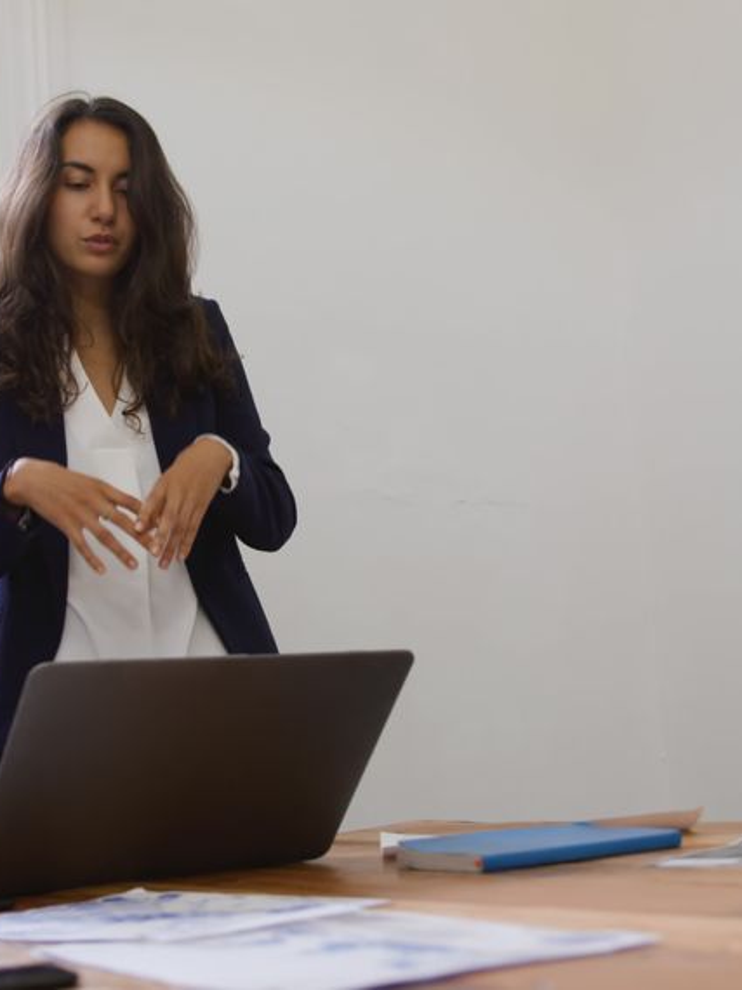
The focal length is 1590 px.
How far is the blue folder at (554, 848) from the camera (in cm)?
119.1
